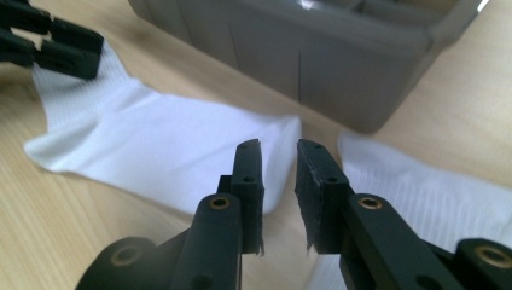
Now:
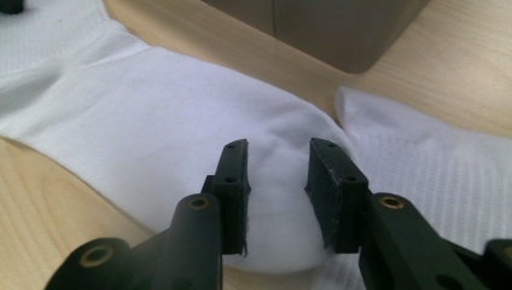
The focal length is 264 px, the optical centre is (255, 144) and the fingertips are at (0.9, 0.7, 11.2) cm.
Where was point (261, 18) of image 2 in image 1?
[288, 87]
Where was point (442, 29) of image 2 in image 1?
[437, 97]
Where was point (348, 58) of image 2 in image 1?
[360, 120]
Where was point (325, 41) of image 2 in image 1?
[341, 109]
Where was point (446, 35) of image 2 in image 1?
[440, 102]
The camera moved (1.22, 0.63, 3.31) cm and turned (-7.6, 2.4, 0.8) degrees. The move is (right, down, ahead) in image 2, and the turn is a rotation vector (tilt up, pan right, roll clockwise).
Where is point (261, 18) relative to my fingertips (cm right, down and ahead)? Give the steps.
Match in image 1: (288, 87)
Lens distortion: small
Without the rotation = (288, 87) rotated by (7.6, -2.4, -0.8) degrees = (277, 49)
Disparity in y = 49 - 18 = 31 px
Pixels from centre = 49 - 144 = -95 px
Depth = (focal length × move down - pixels from centre × move ahead) / disparity = (264 × 0.63 - (-95) × 3.31) / 31 = (166.32 - (-314.45)) / 31 = 480.77 / 31 = 15.5 cm
Right of the camera = (x - centre x) × depth / focal length = (261 - 255) × 15.5 / 264 = 0.4 cm
Down from the camera = (y - centre y) × depth / focal length = (18 - 144) × 15.5 / 264 = -7.4 cm
Offset = (right, down, depth) - fingertips = (0.4, -7.4, 15.5) - (0.9, 0.7, 11.2) = (-0.5, -8.1, 4.3) cm
If I closed now, would that point be between the fingertips? no
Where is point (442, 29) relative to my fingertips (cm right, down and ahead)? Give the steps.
Match in image 1: (437, 97)
Lens distortion: small
Without the rotation = (437, 97) rotated by (7.6, -2.4, -0.8) degrees = (426, 59)
Disparity in y = 59 - 29 = 30 px
Pixels from centre = 59 - 144 = -85 px
Depth = (focal length × move down - pixels from centre × move ahead) / disparity = (264 × 0.63 - (-85) × 3.31) / 30 = (166.32 - (-281.35)) / 30 = 447.67 / 30 = 14.9 cm
Right of the camera ≈ 10.7 cm
Down from the camera ≈ -6.6 cm
Offset = (right, down, depth) - fingertips = (10.7, -6.6, 14.9) - (0.9, 0.7, 11.2) = (9.8, -7.3, 3.7) cm
If I closed now, would that point be between the fingertips? no
